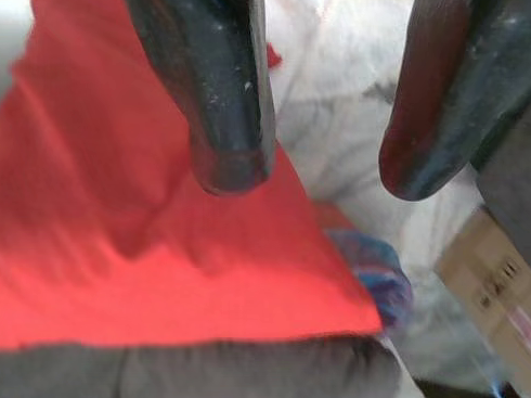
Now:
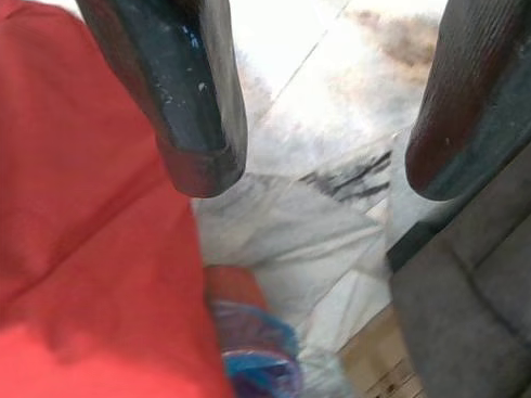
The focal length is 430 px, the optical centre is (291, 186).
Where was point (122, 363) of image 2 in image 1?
[262, 270]
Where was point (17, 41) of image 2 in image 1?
[65, 8]
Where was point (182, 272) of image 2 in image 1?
[287, 185]
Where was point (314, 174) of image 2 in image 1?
[377, 85]
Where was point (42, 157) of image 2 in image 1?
[126, 101]
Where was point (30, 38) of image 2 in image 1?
[75, 3]
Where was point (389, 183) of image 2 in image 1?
hidden
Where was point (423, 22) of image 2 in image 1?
out of view
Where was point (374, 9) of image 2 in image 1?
out of view
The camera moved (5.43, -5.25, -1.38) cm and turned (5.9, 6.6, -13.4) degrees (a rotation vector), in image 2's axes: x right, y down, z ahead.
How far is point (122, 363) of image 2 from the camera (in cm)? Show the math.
Same point in image 1: (262, 270)
Lens distortion: small
Corrected for the turn = (262, 270) rotated by (-5.9, -6.6, 13.4) degrees = (186, 303)
Parallax in x = 186 - 122 = 64 px
Pixels from centre = 186 - 291 = -105 px
Depth = (focal length * move right - pixels from centre * move ahead) / parallax = (430 * 5.43 - (-105) * (-1.38)) / 64 = (2334.9 - 144.9) / 64 = 2190 / 64 = 34.2 cm
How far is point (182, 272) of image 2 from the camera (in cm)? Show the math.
Same point in image 1: (287, 185)
Lens distortion: small
Corrected for the turn = (287, 185) rotated by (-5.9, -6.6, 13.4) degrees = (233, 222)
Parallax in x = 233 - 182 = 51 px
Pixels from centre = 233 - 291 = -58 px
Depth = (focal length * move right - pixels from centre * move ahead) / parallax = (430 * 5.43 - (-58) * (-1.38)) / 51 = (2334.9 - 80.04) / 51 = 2254.86 / 51 = 44.2 cm
